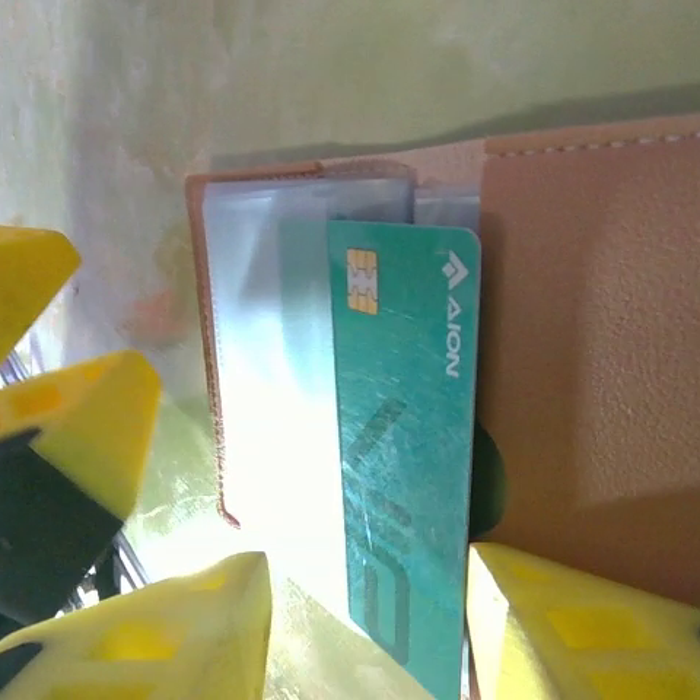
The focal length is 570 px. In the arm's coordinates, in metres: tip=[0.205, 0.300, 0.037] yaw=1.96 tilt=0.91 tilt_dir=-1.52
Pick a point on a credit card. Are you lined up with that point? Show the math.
Credit card: pixel (404, 438)
Going straight down, the gripper lands at: (431, 543)
Error right in the picture ≈ -0.005 m
Error up in the picture ≈ 0.018 m
Picture right, in the arm's axes = (cos(yaw), sin(yaw)) = (cos(1.96), sin(1.96)) = (-0.379, 0.925)
Picture up, in the arm's axes = (-sin(yaw), cos(yaw)) = (-0.925, -0.379)
Move = error right × picture right + error up × picture up = -0.005 × (-0.379, 0.925) + 0.018 × (-0.925, -0.379) = (-0.015, -0.011) m
Target = tip + move = (0.205, 0.300) + (-0.015, -0.011) = (0.190, 0.289) m
Distance to move = √((-0.015)² + (-0.011)²) = 0.019 m
Lined up (within 0.02 m)? 0.019 < 0.02, so yes
